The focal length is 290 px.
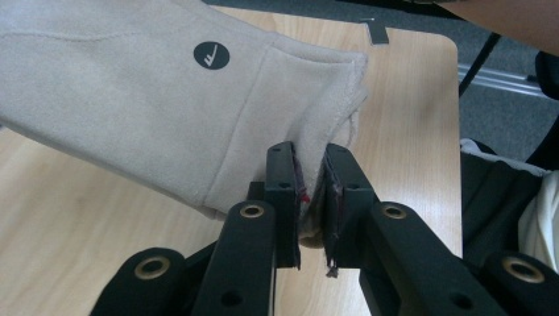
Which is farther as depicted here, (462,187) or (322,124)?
(462,187)

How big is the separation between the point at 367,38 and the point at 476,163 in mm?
201

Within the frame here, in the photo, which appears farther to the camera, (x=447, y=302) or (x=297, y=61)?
(x=297, y=61)

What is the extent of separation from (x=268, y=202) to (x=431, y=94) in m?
0.306

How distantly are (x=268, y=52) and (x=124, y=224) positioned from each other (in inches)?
8.33

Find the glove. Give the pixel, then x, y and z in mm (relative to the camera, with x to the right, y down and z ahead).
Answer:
[164, 112], at (-49, -19, 121)

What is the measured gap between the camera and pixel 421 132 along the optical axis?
295 mm

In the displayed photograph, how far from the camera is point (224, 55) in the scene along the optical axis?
0.506 ft

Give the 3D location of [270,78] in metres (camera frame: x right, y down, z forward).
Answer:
(-0.004, -0.041, 0.147)

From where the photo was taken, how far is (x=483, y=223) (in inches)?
11.52

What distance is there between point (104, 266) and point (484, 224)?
0.367 meters

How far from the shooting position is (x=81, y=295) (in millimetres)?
237

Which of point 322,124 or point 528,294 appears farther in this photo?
point 322,124

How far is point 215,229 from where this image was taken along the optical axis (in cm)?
25.9

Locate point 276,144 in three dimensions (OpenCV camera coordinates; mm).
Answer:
(-1, -6, 119)

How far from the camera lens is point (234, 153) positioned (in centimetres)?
11.5

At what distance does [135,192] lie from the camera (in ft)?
0.921

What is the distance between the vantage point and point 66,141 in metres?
0.102
